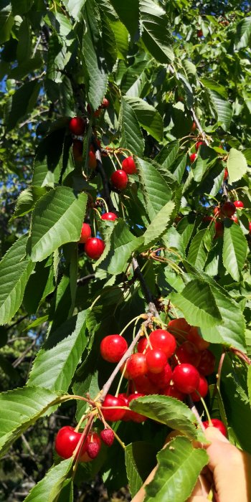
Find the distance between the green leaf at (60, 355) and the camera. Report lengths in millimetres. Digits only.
515
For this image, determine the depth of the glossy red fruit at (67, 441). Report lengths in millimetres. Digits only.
417
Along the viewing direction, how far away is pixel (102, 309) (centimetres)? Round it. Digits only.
53
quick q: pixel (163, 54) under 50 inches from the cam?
Yep.
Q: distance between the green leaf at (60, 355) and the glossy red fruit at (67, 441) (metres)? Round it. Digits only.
0.11
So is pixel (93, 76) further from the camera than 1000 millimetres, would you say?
Nope.
